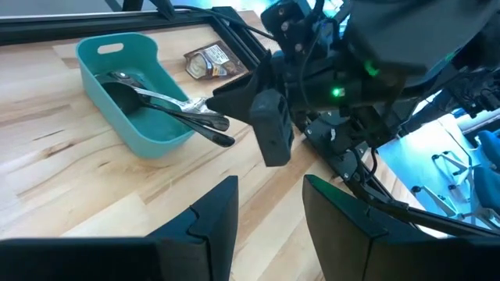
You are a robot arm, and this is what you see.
Counting pixel columns from the left edge, does the teal bin seen at 150,131 come after the middle column?
[a] yes
[b] no
-> [b] no
To centre the black utensil seen at 130,101 in the photo, should the camera be panned right or left?
[a] left
[b] right
-> [a] left
To tow the black utensil seen at 130,101 further from the centre of the photo, which side of it should the rope be tied to, right or left?
[a] right
[b] left
-> [b] left
